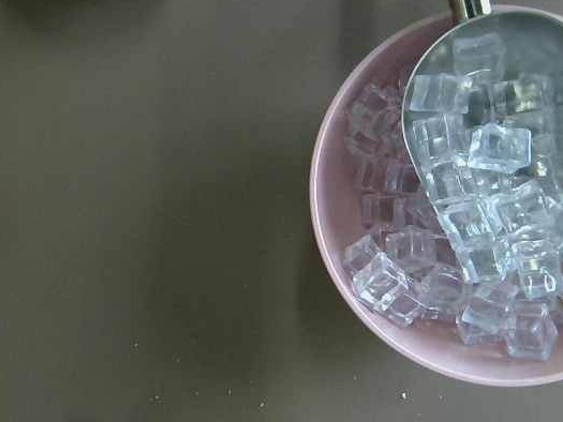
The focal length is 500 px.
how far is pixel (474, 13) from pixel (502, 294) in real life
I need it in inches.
5.8in
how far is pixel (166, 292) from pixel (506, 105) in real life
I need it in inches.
9.8in
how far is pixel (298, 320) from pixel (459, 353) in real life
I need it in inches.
4.4in
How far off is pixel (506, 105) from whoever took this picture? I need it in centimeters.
27.7cm
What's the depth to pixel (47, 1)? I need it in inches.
14.7in
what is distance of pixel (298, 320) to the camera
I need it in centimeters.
35.2cm
